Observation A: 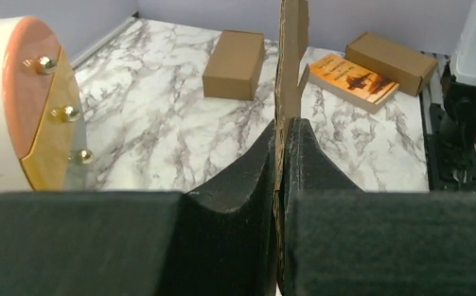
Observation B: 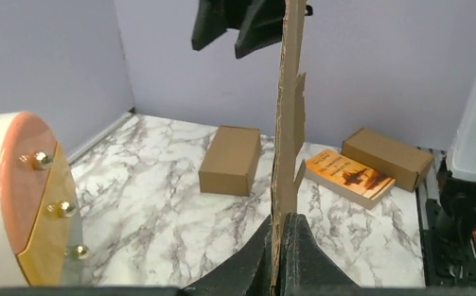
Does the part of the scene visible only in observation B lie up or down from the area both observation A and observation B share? Up.
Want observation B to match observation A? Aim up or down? Down.
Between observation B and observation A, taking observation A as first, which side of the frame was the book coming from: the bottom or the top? The top.
